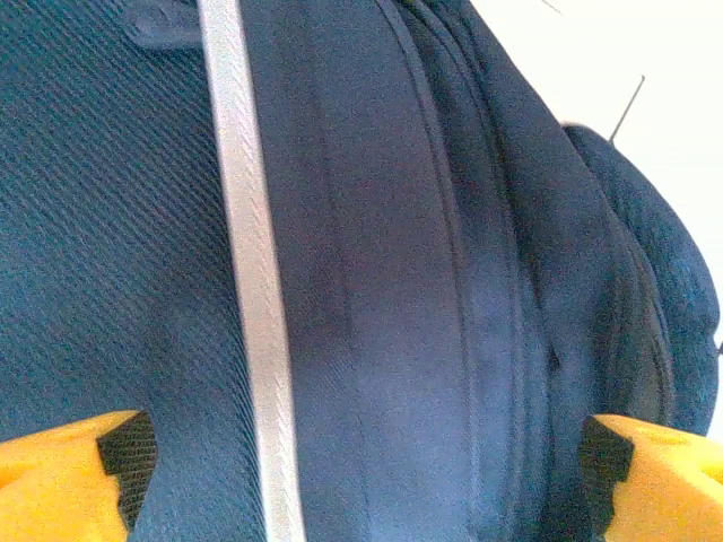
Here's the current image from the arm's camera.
- Let me check the distance from pixel (57, 220) to pixel (703, 108). Use centimetres. Answer in a sentence.
- It comes to 28.2 centimetres.
- Tell me the distance from the viewpoint to pixel (641, 167). Use centimetres. Answer in a sentence.
- It's roughly 21.6 centimetres from the lens.
- What margin of depth does pixel (703, 108) have over pixel (57, 220), in centimetres? Tell me briefly.
- Looks like 11.8 centimetres.
- As seen in the photo, which lies farther from the camera: pixel (71, 262) or pixel (613, 125)? Tell me briefly.
- pixel (613, 125)
- How far do you reckon pixel (691, 471) is from pixel (641, 167), in centimetres? Tell me briefly.
- Looks like 19.0 centimetres.
- the depth at pixel (691, 471), in centimetres? Answer in a sentence.
- The camera is 6.8 centimetres from pixel (691, 471).
- Estimate the camera's range to pixel (211, 32). Use centimetres. Answer in a sentence.
- It's roughly 11.2 centimetres from the lens.
